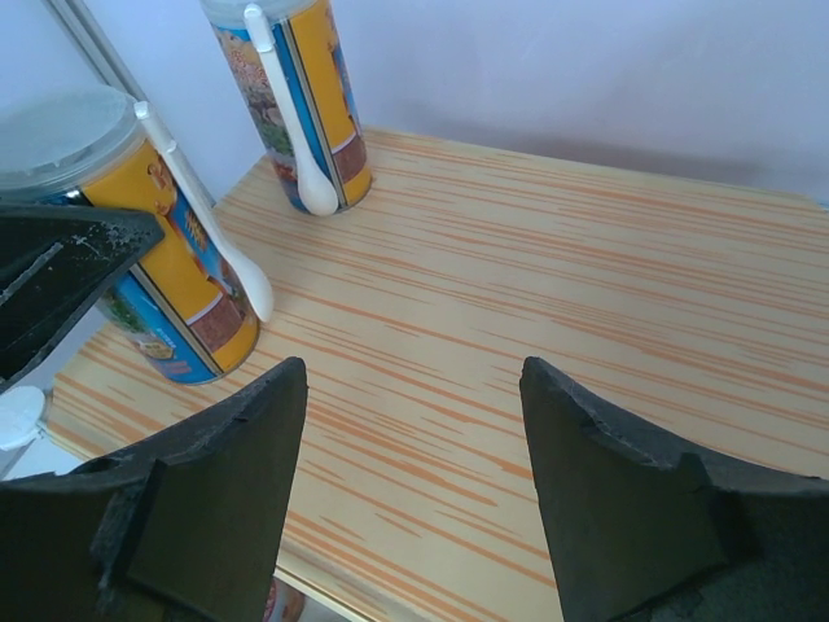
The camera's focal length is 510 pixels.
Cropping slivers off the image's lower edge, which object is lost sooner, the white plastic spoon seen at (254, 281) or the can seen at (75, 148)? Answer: the white plastic spoon
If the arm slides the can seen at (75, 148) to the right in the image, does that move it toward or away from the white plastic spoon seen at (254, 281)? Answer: toward
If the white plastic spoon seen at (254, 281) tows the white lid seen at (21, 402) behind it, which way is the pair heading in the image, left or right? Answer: right
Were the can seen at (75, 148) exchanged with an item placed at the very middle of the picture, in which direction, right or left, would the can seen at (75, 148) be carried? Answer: right
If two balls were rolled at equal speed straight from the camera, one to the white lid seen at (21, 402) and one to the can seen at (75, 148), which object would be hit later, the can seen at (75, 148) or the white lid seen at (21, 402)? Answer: the white lid
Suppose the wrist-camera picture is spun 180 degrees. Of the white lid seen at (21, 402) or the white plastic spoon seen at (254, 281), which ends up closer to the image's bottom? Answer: the white plastic spoon
